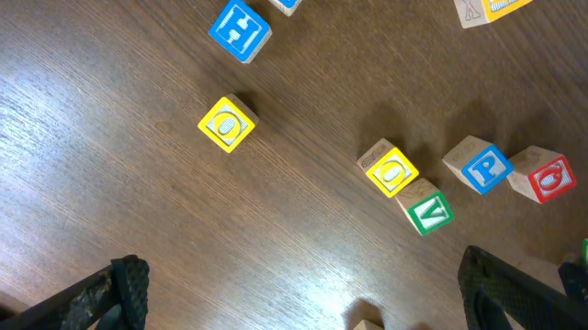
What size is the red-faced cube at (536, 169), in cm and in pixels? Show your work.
Physical size ≈ 4.2 cm
Edges: (526, 149), (552, 198)
Apparent size = √((552 - 526)² + (198 - 149)²) = 55 px
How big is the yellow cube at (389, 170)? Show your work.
Physical size ≈ 4.0 cm
Edges: (370, 148), (404, 186)
Apparent size = √((404 - 370)² + (186 - 148)²) = 51 px
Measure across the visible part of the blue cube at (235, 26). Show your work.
Physical size ≈ 3.2 cm
Edges: (221, 15), (261, 47)
Apparent size = √((261 - 221)² + (47 - 15)²) = 51 px
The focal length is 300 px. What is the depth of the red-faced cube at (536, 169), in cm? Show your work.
Depth = focal length · physical size / apparent size = 300 · 4.2 / 55 = 22.9 cm
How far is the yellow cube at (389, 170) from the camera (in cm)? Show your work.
Depth = focal length · physical size / apparent size = 300 · 4.0 / 51 = 23.5 cm
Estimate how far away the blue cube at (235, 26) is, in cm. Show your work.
Depth = focal length · physical size / apparent size = 300 · 3.2 / 51 = 18.8 cm
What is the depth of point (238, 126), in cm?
21.3
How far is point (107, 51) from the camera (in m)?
0.225
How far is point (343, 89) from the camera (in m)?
0.235
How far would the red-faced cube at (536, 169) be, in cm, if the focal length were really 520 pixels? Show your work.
Depth = focal length · physical size / apparent size = 520 · 4.2 / 55 = 39.7 cm
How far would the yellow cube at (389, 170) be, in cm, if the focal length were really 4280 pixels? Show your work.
Depth = focal length · physical size / apparent size = 4280 · 4.0 / 51 = 335.7 cm
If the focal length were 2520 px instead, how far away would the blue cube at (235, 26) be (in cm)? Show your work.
Depth = focal length · physical size / apparent size = 2520 · 3.2 / 51 = 158.1 cm
